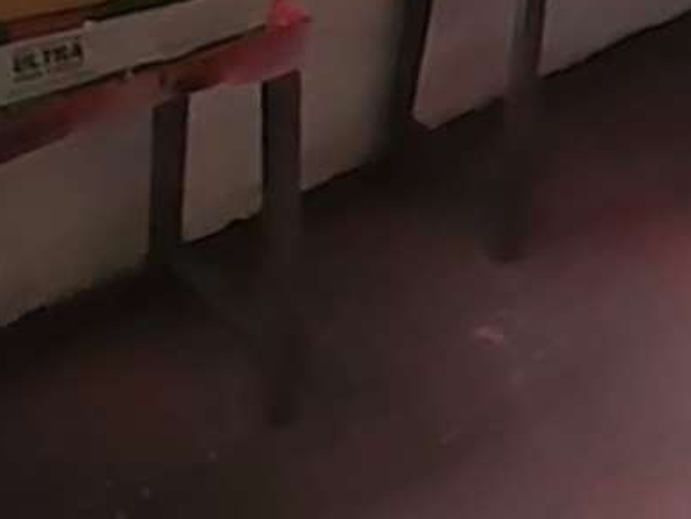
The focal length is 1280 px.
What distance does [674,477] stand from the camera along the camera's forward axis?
6.764ft

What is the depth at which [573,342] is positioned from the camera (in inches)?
91.77

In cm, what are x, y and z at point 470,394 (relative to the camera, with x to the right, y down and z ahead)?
(20.9, 22.5, 215.0)

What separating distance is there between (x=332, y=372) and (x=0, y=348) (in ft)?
1.884

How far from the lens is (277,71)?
1.774m

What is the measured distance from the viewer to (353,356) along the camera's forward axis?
2.154m

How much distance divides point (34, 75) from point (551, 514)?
1.019 metres

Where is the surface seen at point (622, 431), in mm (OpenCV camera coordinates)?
(463, 287, 2153)

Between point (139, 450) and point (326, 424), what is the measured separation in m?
0.296

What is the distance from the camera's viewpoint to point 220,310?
7.224 feet

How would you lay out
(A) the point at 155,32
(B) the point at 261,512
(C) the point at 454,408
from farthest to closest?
(C) the point at 454,408
(B) the point at 261,512
(A) the point at 155,32

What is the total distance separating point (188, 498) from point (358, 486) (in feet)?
0.846

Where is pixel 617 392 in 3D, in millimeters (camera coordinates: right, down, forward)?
(473, 231, 2237)

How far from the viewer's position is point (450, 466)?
2.014 m

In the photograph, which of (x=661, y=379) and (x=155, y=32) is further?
(x=661, y=379)

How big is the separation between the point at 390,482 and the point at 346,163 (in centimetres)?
88.1

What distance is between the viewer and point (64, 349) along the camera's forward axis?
2170 mm

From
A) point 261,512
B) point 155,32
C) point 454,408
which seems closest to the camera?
point 155,32

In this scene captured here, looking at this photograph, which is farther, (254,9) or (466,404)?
(466,404)

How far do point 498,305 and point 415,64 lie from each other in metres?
0.523

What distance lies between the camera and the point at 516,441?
2095mm

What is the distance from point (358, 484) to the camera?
6.447ft
